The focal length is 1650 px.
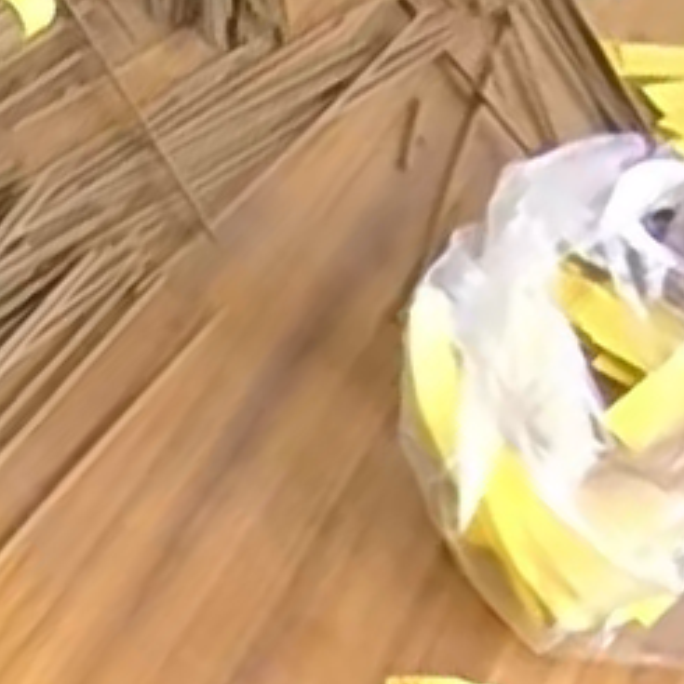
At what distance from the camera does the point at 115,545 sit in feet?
1.791

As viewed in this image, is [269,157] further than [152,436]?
Yes

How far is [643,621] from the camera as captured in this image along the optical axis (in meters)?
0.569

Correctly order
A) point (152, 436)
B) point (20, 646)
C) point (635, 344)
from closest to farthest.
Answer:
point (20, 646), point (152, 436), point (635, 344)

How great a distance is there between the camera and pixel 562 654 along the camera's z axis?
548 mm

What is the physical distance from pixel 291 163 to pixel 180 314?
10.9cm

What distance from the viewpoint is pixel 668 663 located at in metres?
0.556

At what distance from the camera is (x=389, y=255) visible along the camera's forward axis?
0.685m

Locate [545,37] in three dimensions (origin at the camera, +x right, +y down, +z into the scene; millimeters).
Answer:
(99, -148, 821)

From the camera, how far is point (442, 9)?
0.808m

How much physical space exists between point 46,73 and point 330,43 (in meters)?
0.137

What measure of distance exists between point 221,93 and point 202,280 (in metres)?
0.122

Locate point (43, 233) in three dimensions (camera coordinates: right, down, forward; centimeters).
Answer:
(-11.6, -4.2, 63.8)

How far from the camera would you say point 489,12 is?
2.682 ft

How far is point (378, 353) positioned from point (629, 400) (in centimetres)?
9.7

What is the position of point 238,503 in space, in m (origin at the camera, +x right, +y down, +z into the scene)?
(-0.036, 0.056, 0.570)

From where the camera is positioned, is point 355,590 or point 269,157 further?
point 269,157

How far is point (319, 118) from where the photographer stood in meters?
0.733

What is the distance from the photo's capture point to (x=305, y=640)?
0.533m

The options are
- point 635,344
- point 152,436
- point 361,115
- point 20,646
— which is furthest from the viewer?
point 361,115

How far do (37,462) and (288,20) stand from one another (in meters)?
0.297

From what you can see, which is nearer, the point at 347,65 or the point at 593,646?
the point at 593,646

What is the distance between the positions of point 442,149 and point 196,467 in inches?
8.97
